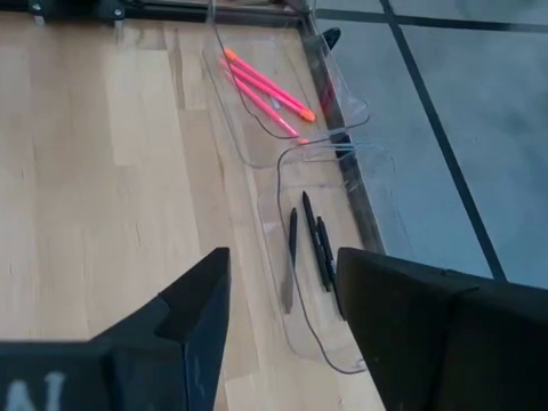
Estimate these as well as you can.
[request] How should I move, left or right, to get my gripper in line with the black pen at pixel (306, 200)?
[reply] Right.
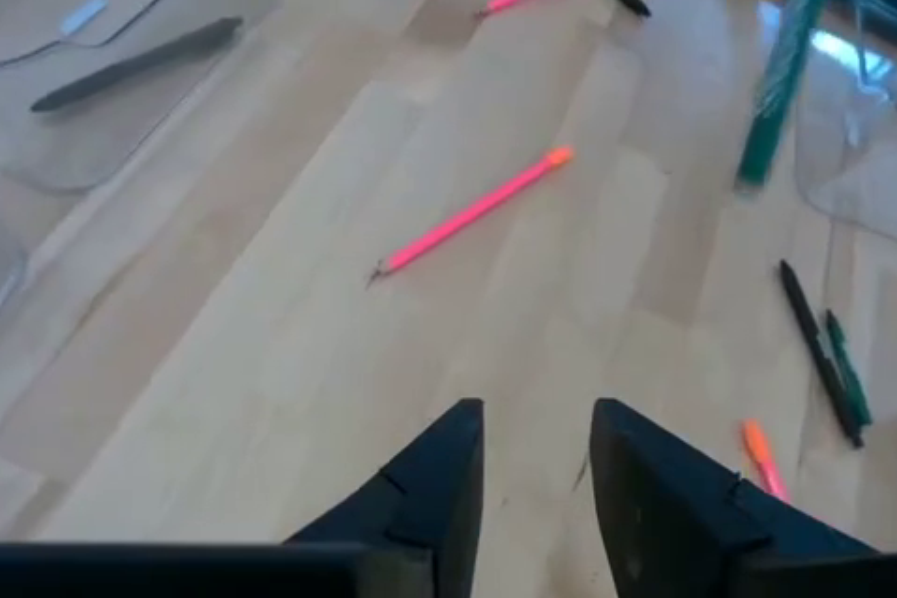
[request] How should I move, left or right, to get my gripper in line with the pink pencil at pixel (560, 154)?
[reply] Right.
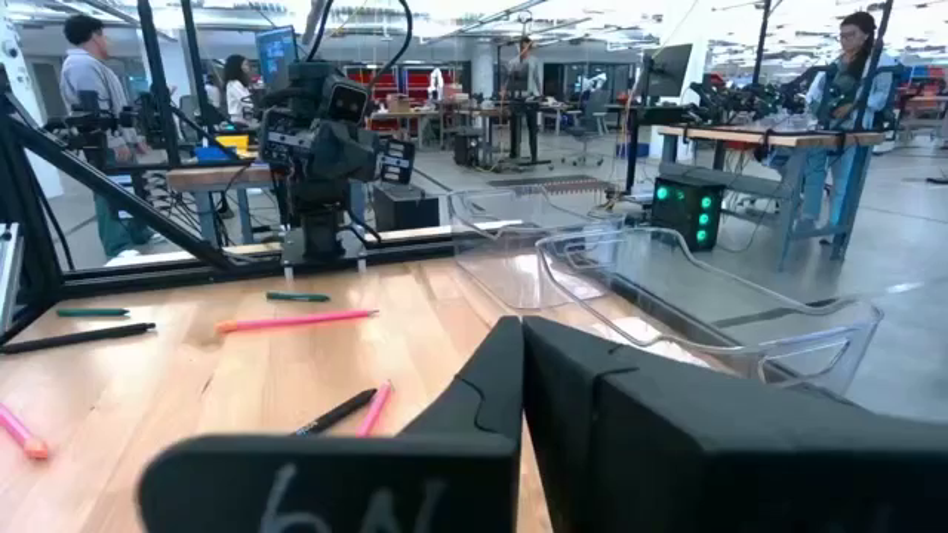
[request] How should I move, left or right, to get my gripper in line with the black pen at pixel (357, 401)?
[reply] Left.
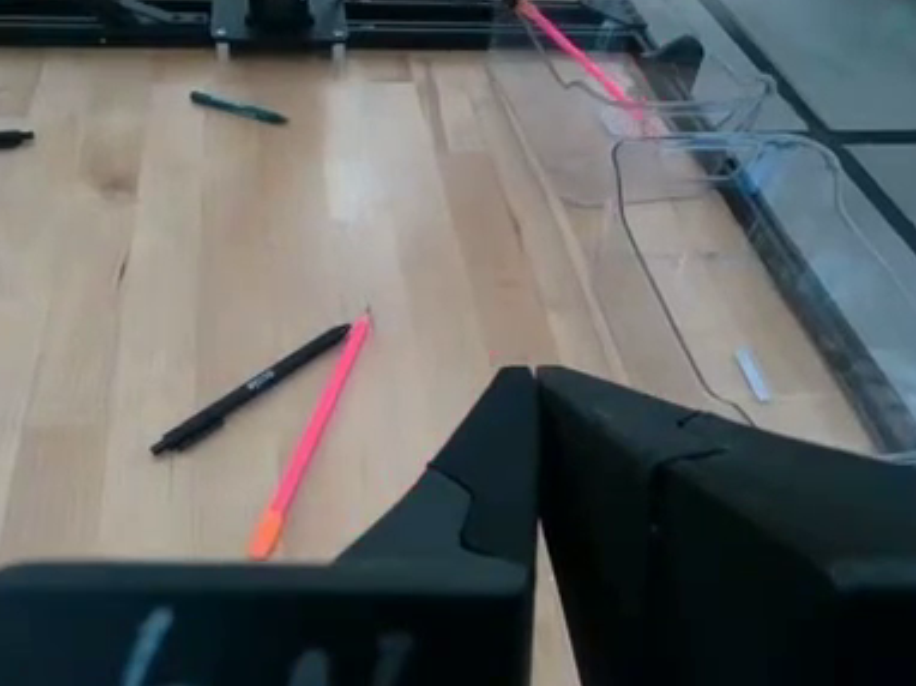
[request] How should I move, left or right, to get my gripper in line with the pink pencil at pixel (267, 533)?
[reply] Left.
